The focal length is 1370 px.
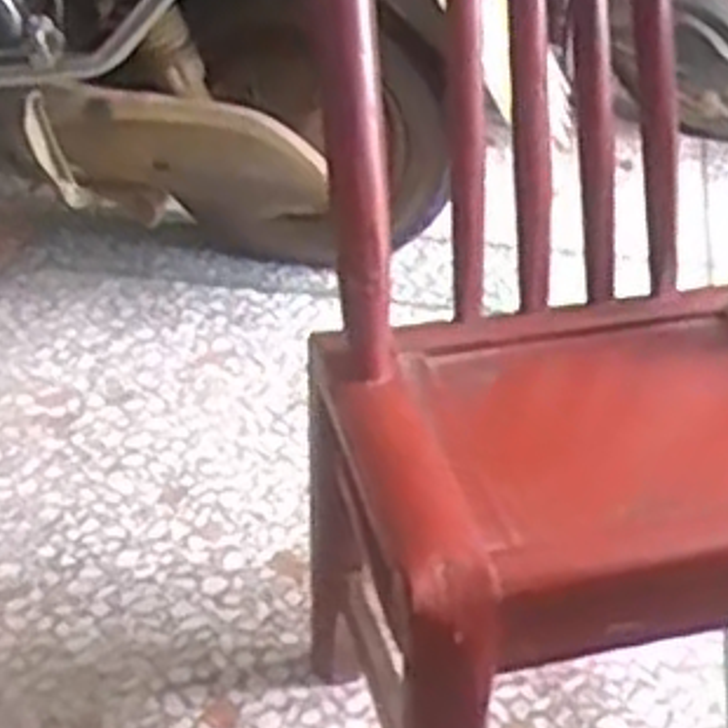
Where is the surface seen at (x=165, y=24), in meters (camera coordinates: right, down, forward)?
(-0.192, -0.328, 1.323)

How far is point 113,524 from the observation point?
1251mm

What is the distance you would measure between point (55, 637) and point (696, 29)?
1061mm

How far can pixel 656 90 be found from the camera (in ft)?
3.064

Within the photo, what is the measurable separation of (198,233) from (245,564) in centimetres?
56.1

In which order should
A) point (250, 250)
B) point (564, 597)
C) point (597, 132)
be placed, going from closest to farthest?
point (564, 597) < point (597, 132) < point (250, 250)

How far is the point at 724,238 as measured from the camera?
5.617ft

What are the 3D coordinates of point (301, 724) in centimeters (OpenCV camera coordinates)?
(-4.8, 28.0, 106.5)

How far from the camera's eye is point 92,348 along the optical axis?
146.4 cm

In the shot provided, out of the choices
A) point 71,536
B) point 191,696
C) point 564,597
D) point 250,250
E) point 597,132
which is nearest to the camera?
point 564,597

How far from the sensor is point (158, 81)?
4.570 ft

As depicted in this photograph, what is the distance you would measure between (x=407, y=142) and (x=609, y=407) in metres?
0.594

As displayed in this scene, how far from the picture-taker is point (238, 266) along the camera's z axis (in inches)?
63.98

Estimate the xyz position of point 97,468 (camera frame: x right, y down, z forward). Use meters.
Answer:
(-0.256, 0.100, 1.315)

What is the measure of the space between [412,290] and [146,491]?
0.441m

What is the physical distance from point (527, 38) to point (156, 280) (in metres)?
0.780

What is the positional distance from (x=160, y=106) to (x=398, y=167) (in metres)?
0.268

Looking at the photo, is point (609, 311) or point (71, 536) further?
point (71, 536)

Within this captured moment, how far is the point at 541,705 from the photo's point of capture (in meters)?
1.075

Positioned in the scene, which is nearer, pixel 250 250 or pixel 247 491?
pixel 247 491

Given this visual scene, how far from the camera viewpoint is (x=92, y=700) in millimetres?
1083

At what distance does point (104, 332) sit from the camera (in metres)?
1.491

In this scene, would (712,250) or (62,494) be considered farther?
(712,250)
